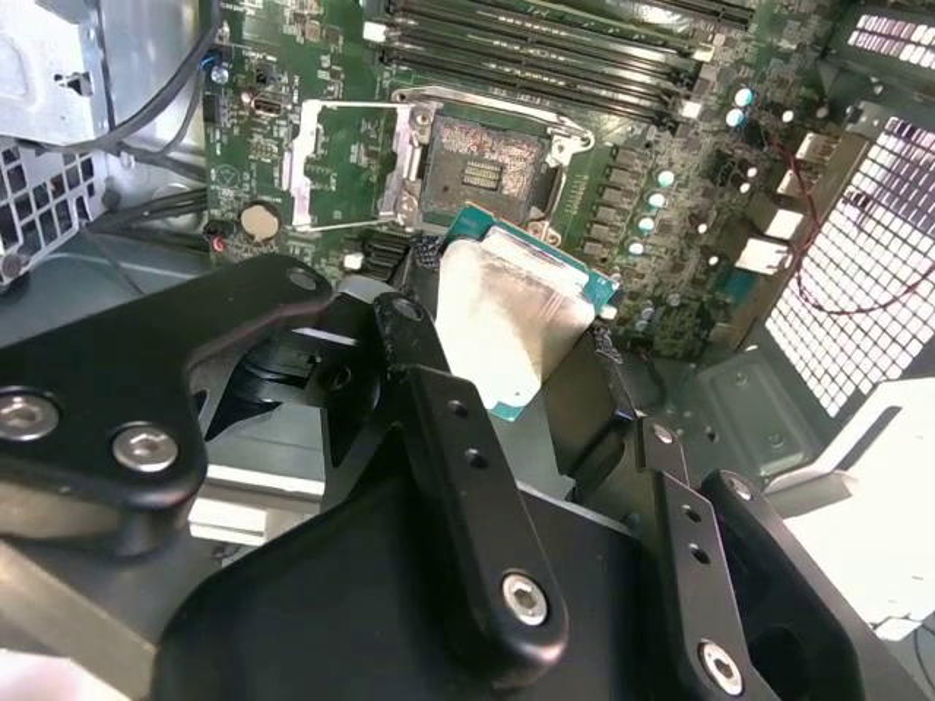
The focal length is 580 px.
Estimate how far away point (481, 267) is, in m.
0.139
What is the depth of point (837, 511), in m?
0.234
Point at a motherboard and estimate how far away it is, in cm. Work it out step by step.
Location: (618, 127)
Opposite edges: (209, 179), (795, 179)
Size in pixels = 795 - 209 = 586 px
Actual size ≈ 30.1 cm
Depth = focal length × actual size / size in pixels = 580 × 30.1 / 586 = 29.8 cm
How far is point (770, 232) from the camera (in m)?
0.289
